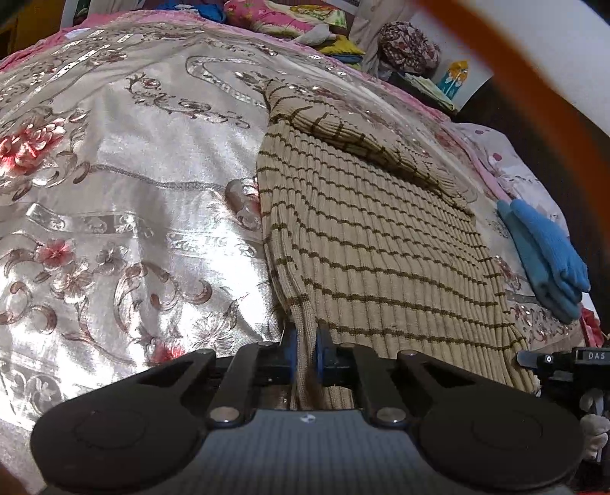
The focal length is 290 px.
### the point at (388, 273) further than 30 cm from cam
no

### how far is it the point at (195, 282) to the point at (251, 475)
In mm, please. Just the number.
132

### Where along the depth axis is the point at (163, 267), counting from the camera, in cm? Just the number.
15.2

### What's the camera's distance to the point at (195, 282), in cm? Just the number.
15.8

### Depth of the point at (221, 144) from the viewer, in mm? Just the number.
237

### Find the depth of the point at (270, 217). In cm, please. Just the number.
20.6

